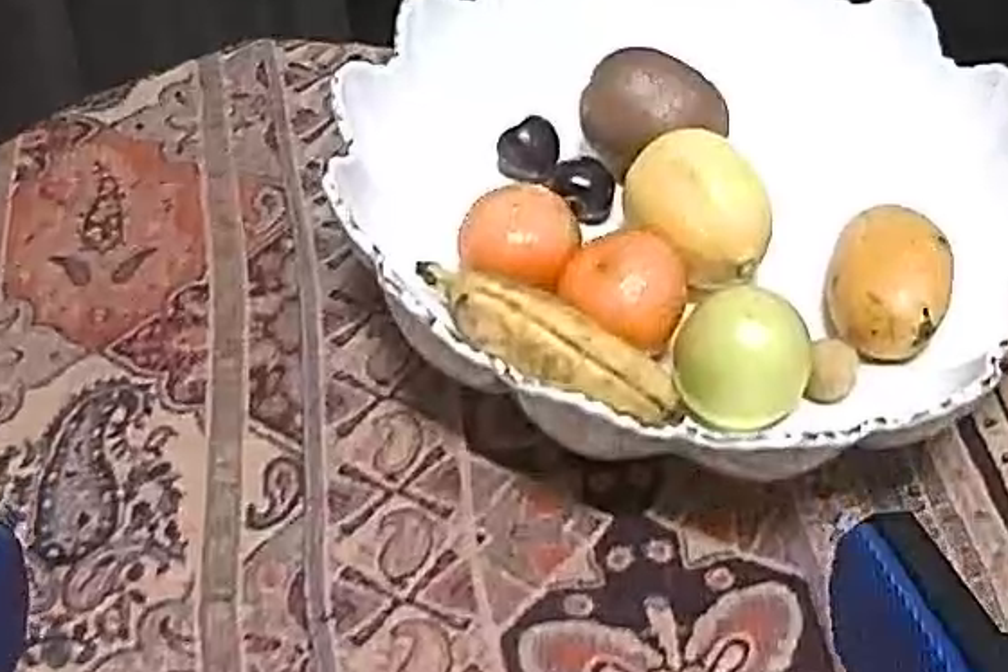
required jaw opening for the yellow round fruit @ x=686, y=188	60 mm
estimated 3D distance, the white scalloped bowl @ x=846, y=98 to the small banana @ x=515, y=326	209 mm
